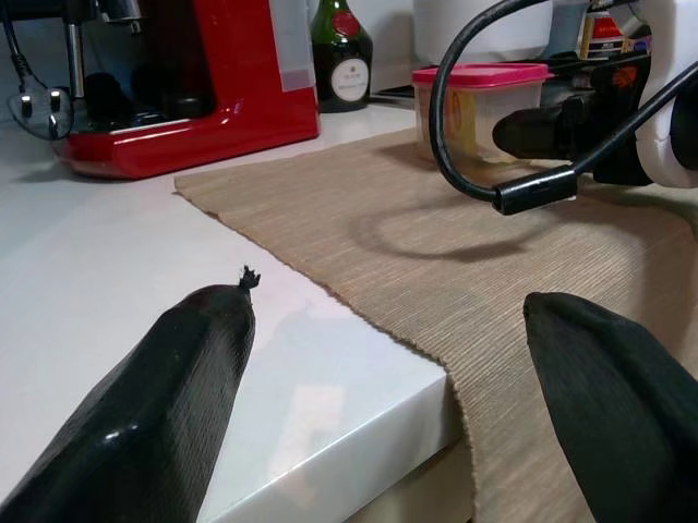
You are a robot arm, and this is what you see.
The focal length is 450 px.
pixel (x=614, y=68) distance from viewpoint - 199 mm
camera range to pixel (x=585, y=386) - 76 mm
viewer distance to pixel (x=141, y=351) - 67 mm
camera depth of pixel (x=532, y=148) - 247 mm
greater camera distance (pixel (x=8, y=432), pixel (x=304, y=211)) - Pixel (x=304, y=211)
line length pixel (x=262, y=125) to pixel (x=304, y=211) - 204 mm
pixel (x=262, y=125) distance to camera - 426 mm
Euclidean distance pixel (x=8, y=432) to pixel (x=532, y=148) - 259 mm
